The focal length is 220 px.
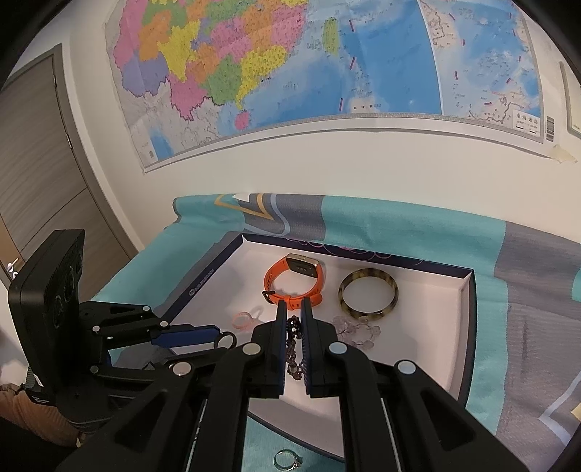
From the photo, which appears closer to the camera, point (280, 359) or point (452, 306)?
point (280, 359)

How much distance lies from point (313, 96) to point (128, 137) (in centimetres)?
65.3

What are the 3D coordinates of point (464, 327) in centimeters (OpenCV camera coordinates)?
(15.2, 6.7, 14.4)

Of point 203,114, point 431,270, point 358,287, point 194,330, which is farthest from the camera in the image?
point 203,114

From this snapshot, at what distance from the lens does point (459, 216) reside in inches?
8.19

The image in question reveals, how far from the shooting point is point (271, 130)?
0.286 metres

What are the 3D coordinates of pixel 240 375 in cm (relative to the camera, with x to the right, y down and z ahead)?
(-1.7, 4.0, 6.3)

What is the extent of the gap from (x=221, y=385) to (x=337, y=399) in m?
0.130

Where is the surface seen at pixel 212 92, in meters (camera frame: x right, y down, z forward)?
(-0.129, -0.260, 0.279)

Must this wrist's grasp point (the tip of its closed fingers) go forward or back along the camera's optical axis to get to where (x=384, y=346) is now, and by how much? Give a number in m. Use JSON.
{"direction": "forward", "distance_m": 0.039}

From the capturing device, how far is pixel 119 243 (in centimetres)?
110.1

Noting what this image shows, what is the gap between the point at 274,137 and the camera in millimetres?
292

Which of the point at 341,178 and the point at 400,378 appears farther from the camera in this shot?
the point at 341,178

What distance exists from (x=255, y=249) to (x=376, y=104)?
9.72 inches

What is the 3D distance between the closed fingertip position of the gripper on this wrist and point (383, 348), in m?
0.099

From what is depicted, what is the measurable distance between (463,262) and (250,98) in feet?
1.195

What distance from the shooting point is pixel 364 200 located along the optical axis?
277 mm

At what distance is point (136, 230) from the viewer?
43.55 inches

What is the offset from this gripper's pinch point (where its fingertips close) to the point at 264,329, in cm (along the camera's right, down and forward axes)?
(-1.3, -0.3, -3.8)

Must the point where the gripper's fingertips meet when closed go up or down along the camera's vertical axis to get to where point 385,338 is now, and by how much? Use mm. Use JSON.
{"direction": "down", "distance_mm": 40}

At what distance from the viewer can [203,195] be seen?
467 millimetres

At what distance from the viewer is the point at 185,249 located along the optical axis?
390 millimetres

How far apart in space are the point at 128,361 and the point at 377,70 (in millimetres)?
461

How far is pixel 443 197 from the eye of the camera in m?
0.217

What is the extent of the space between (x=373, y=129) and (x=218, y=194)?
329 mm

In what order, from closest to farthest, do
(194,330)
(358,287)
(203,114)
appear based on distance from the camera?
(194,330), (358,287), (203,114)

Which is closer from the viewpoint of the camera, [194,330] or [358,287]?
[194,330]
